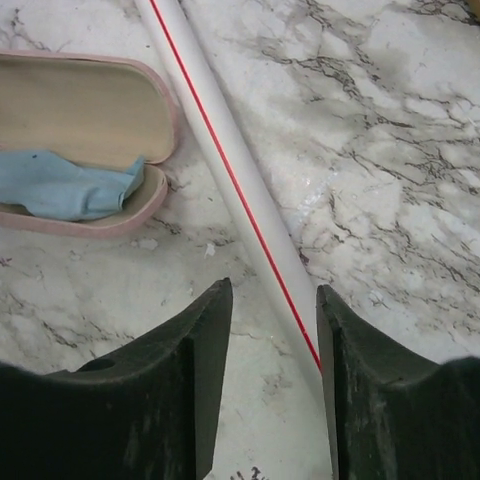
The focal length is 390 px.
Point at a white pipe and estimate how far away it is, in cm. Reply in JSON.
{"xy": [287, 284], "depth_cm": 19.8}
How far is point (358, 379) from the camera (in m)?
0.07
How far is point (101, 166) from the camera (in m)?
0.26
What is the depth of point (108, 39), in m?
0.27
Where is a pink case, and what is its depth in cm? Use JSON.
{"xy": [100, 110], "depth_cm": 25.7}
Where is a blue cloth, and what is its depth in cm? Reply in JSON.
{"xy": [56, 189], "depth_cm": 22.5}
